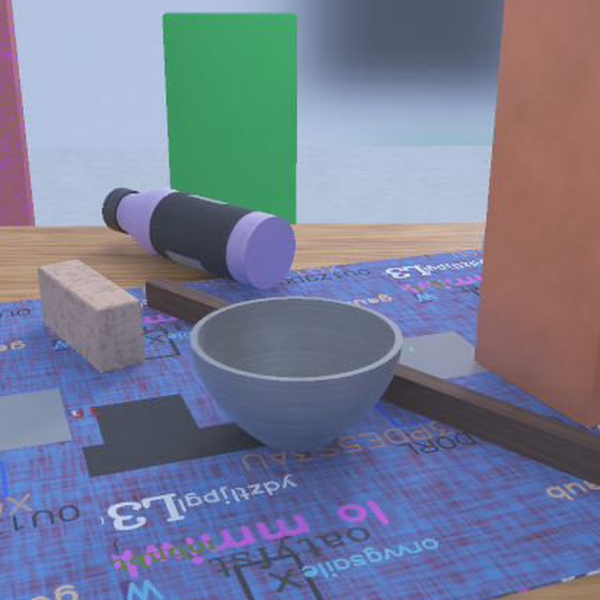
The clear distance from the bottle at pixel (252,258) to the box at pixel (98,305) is 7.9 cm.
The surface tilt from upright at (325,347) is 28°.
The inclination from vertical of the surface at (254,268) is 1°.
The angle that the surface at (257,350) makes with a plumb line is 29°.
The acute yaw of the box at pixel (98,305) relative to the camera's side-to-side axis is 55°.
